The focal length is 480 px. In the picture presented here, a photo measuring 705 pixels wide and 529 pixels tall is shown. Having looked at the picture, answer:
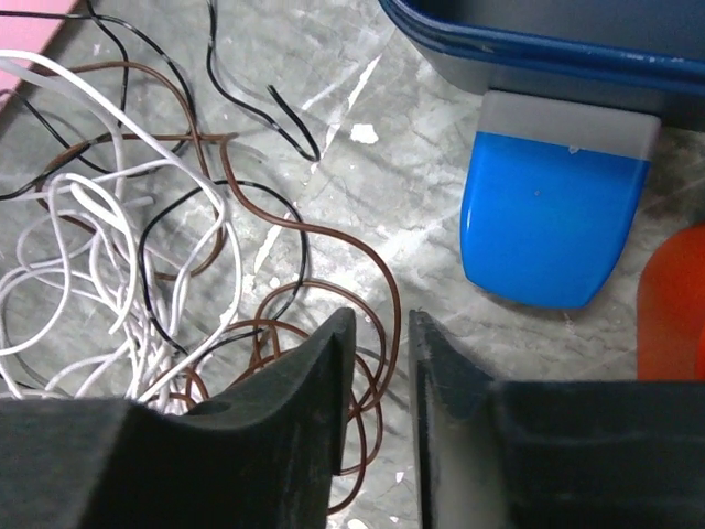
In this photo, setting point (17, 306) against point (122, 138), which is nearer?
point (122, 138)

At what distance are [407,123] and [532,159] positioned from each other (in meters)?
0.04

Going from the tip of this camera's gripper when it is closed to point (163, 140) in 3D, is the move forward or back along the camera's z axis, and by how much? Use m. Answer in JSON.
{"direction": "forward", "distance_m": 0.027}

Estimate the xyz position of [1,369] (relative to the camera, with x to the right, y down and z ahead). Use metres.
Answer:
(-0.153, 0.046, 0.225)

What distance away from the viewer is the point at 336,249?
161mm

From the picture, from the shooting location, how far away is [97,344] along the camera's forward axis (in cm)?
20.5

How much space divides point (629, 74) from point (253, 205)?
0.12 m

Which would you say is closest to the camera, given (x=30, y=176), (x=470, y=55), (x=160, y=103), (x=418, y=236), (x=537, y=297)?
(x=470, y=55)

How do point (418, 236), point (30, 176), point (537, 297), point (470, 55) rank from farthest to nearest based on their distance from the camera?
point (30, 176) > point (418, 236) > point (537, 297) > point (470, 55)

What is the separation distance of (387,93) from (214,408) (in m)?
0.11

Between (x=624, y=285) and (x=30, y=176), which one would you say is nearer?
(x=624, y=285)

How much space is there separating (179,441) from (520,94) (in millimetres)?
106

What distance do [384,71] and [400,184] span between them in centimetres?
3.5

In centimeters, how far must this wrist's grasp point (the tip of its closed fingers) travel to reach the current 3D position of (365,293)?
1.5

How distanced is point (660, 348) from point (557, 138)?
5.7cm

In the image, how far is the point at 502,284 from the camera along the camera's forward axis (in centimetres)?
12.5

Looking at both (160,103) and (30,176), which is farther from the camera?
(30,176)

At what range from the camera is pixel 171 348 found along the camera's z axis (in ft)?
0.63

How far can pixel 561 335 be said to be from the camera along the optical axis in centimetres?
14.1

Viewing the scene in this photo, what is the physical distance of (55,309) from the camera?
210 mm

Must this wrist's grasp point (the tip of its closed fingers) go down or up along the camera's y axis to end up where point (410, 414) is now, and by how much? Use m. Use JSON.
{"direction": "down", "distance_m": 0.033}

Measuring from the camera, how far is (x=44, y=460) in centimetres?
3.3

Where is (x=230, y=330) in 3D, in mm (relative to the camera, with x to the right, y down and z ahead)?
(-44, 24, 182)

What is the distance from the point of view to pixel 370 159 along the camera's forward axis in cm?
15.2

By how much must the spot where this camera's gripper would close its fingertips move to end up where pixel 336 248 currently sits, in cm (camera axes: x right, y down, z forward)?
(-1.4, -2.3, 1.2)

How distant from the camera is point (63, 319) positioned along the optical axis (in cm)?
21.0

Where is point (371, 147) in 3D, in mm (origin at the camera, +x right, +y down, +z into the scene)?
(6, -37, 151)
